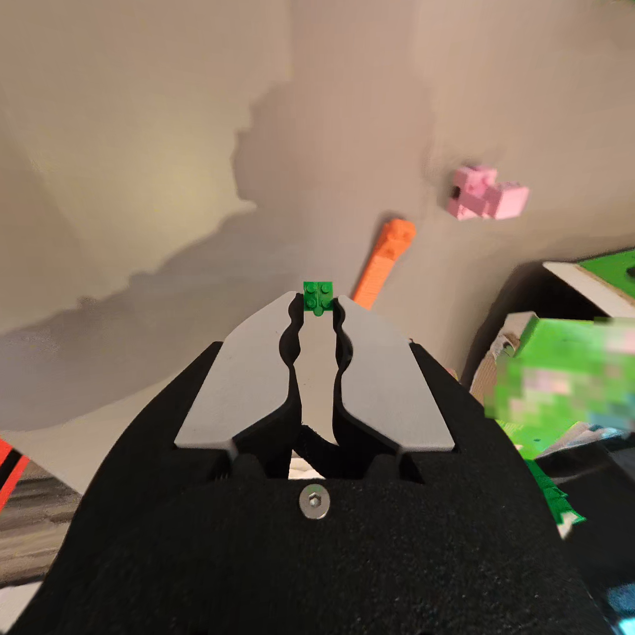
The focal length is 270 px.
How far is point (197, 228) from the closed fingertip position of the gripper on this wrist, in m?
0.08

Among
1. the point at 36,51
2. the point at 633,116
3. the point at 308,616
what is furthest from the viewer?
the point at 633,116

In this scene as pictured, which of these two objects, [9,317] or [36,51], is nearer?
[36,51]

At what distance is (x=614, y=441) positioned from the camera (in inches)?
89.61

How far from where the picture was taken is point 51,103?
0.10 meters

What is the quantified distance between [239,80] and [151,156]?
5.1 centimetres

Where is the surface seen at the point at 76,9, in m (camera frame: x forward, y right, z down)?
(0.090, -0.082, -0.105)

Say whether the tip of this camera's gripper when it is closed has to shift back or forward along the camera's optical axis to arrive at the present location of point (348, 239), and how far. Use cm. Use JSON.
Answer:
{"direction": "forward", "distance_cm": 2.3}

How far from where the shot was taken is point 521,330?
195 millimetres

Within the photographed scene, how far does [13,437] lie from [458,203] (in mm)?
388

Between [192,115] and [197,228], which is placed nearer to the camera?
[192,115]

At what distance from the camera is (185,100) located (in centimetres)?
11.0

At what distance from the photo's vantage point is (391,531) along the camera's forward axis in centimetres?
4.6

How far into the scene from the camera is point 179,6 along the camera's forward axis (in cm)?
9.4

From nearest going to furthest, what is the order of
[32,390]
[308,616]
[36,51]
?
[308,616] < [36,51] < [32,390]

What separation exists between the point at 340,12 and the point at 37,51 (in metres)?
0.11

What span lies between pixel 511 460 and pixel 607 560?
136.5 centimetres

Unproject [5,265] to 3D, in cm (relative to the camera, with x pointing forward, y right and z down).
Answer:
(13.9, -16.3, -2.7)

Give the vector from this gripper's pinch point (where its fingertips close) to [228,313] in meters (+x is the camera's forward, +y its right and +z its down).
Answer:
(0.043, -0.062, 0.007)

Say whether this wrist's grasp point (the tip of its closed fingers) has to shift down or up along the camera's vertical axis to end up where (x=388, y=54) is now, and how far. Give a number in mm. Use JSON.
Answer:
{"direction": "up", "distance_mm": 102}

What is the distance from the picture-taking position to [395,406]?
0.07m

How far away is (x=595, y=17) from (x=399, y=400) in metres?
0.19

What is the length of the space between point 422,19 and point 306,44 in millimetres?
48

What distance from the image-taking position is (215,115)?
11.6cm

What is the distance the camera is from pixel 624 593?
2.636ft

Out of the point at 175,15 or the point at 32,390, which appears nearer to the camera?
the point at 175,15

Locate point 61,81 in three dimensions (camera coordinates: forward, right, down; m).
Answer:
(0.101, -0.097, -0.089)
